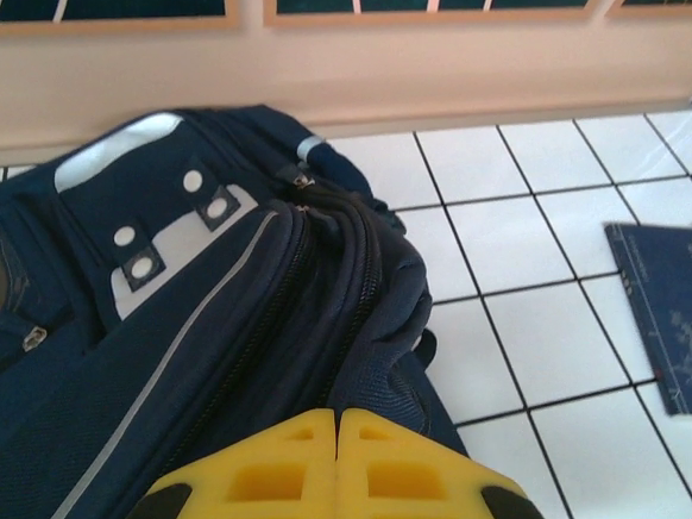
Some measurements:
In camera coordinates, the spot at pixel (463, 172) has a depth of 19.3 inches.
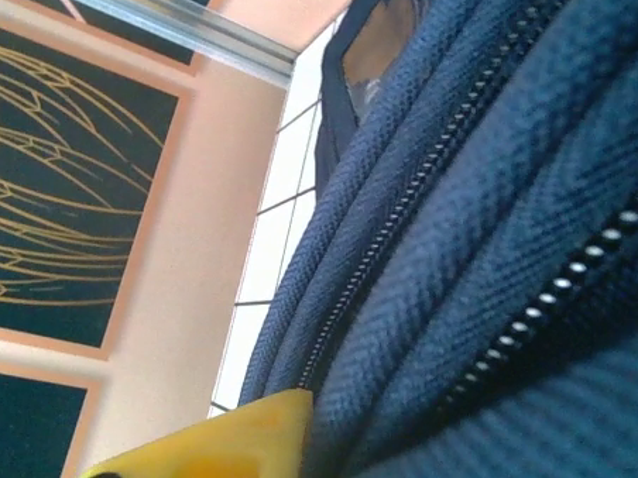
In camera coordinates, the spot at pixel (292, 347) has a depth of 4.0 inches.
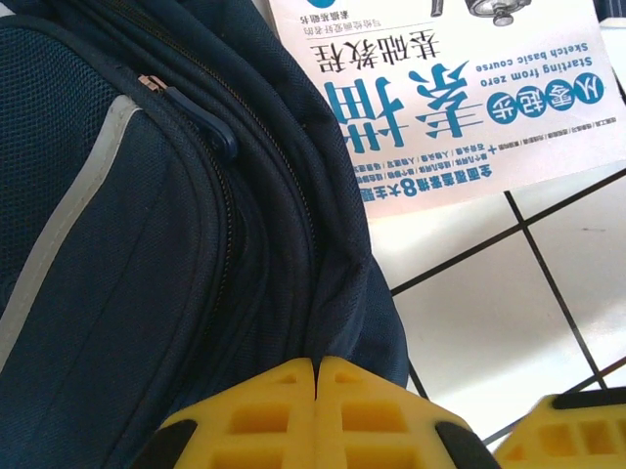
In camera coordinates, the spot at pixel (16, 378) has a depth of 5.7 inches.
